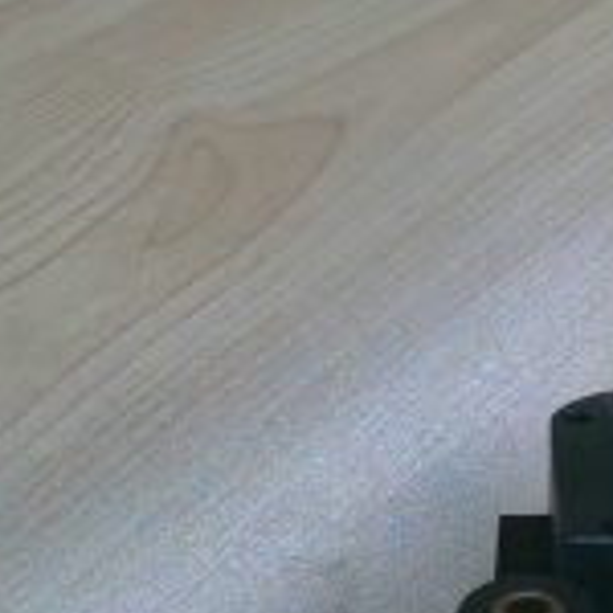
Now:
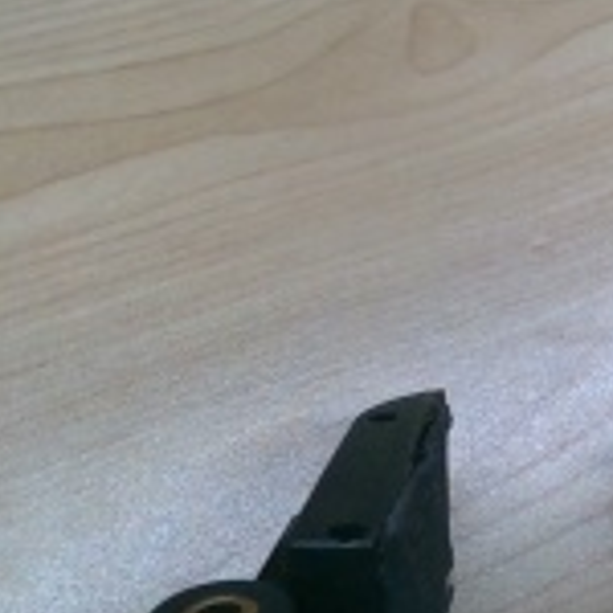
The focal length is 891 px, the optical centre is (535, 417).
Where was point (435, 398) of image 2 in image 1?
on the gripper
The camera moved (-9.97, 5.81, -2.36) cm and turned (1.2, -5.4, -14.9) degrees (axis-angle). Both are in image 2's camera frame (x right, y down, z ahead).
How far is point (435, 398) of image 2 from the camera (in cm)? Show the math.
In image 1: it moves with the camera, so can't triangulate
Estimated depth ~ 9.7 cm
